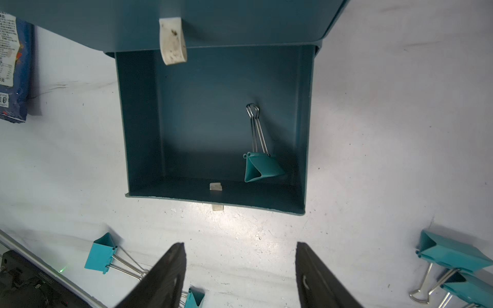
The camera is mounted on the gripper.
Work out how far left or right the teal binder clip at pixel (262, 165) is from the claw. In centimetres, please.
Right: 2.3 centimeters
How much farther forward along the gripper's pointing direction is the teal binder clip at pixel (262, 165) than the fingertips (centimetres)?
10.2 centimeters
